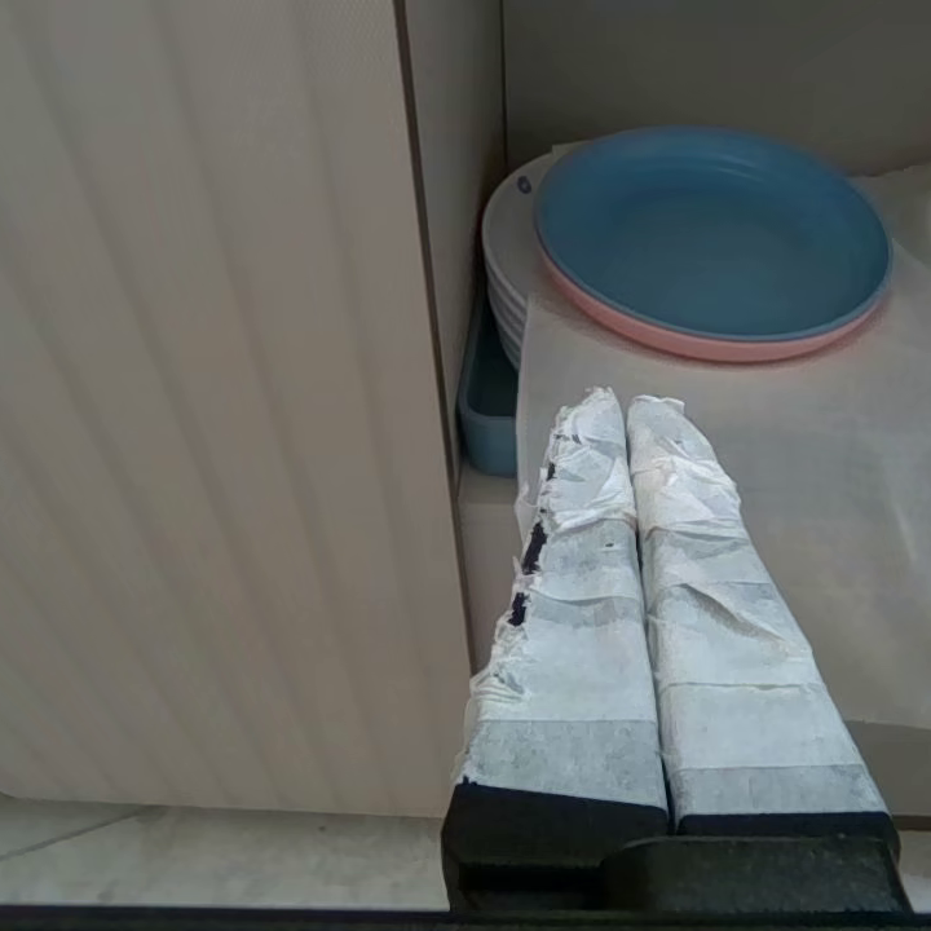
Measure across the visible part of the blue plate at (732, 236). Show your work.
Physical span ≈ 18.8 cm
Endpoints: (536, 201), (890, 265)
Span in pixels = √((890 − 536)² + (265 − 201)²) = 360 px
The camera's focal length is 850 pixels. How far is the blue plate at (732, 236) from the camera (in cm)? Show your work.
Depth = focal length × physical span / span in pixels = 850 × 18.8 / 360 = 44.4 cm
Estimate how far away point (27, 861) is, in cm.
68.7
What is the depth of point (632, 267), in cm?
44.6
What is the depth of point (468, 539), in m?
0.437
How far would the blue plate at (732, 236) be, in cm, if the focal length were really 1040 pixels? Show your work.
Depth = focal length × physical span / span in pixels = 1040 × 18.8 / 360 = 54.3 cm
